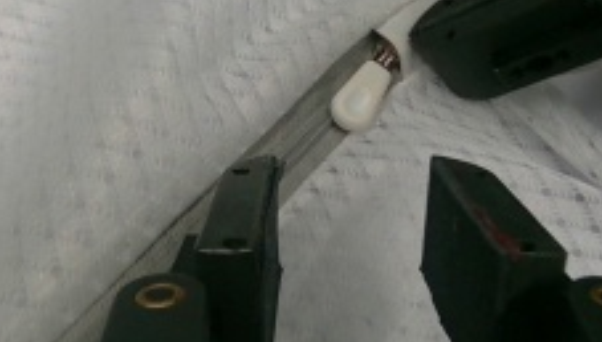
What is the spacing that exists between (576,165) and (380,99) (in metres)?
0.052

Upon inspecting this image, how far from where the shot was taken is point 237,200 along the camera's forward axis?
0.086 meters

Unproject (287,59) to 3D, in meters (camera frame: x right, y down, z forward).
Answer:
(-0.003, -0.028, 0.148)

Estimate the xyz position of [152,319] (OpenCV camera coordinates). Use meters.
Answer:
(-0.017, 0.017, 0.064)

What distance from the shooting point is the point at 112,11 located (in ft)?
0.495

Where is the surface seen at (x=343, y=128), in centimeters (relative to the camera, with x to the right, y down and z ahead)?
(1.1, -1.1, 14.6)

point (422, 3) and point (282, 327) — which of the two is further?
point (422, 3)

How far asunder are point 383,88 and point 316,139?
0.071 ft

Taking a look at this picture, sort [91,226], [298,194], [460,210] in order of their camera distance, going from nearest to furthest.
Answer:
[460,210] < [91,226] < [298,194]

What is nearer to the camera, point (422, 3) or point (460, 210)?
point (460, 210)

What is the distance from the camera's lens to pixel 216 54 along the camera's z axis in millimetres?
148

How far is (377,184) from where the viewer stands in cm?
14.2

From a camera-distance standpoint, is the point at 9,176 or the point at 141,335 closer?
the point at 141,335

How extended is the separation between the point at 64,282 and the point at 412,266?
0.073 meters

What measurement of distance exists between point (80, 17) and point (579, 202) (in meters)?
0.135

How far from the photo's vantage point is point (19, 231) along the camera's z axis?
12.7cm

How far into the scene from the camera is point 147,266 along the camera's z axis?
0.377 feet

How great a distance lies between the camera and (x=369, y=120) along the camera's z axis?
14.6 cm

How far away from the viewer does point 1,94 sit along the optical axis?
14.2 centimetres

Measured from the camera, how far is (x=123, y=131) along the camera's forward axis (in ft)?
0.443

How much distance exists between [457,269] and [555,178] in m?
0.075

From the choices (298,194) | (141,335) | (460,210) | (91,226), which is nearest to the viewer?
(141,335)

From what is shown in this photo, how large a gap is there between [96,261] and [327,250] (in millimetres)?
51
